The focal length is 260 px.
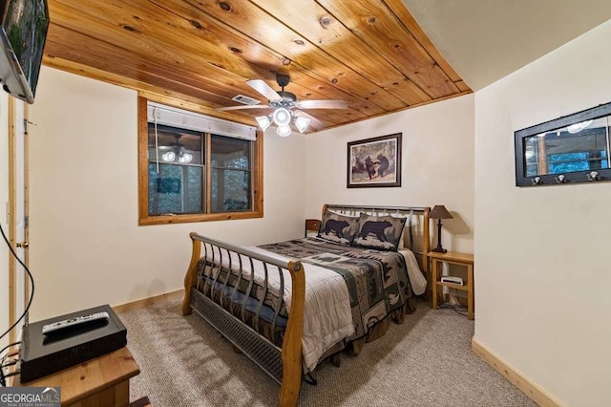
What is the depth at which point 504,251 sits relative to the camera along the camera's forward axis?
1845 mm

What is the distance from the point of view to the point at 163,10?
171 cm

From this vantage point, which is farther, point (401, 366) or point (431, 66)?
point (431, 66)

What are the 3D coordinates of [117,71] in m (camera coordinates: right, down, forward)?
(-1.85, -1.30, 2.57)

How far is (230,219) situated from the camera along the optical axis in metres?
3.73

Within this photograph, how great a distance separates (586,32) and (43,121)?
13.0 ft

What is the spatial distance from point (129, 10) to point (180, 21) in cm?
31

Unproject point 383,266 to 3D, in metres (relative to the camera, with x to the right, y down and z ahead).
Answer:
(0.76, 0.61, 2.55)

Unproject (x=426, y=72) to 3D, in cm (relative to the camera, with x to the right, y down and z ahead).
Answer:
(116, -126, 249)

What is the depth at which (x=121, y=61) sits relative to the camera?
238 centimetres

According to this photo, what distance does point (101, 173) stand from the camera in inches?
105

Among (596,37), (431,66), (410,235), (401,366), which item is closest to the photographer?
(596,37)

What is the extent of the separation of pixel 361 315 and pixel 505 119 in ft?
5.93

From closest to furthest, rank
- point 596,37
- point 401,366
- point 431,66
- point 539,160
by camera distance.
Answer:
point 596,37, point 539,160, point 401,366, point 431,66

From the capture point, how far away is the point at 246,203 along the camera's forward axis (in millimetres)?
4066

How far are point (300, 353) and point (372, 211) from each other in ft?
8.34

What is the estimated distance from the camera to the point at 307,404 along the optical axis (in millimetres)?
1595

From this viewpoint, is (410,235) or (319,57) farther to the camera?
(410,235)

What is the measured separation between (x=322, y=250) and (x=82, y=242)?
8.01 ft

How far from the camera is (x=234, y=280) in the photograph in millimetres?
2211

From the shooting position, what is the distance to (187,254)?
3312 millimetres

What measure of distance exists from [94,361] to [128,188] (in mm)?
2392

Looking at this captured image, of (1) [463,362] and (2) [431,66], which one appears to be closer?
(1) [463,362]
